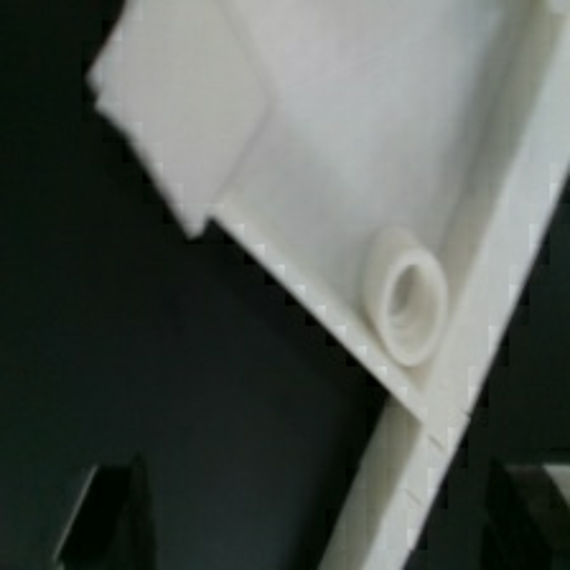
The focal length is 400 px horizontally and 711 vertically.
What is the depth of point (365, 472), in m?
0.216
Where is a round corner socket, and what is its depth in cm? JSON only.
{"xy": [408, 298], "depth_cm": 19.7}
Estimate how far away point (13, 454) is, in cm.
18.7
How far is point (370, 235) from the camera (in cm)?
20.2
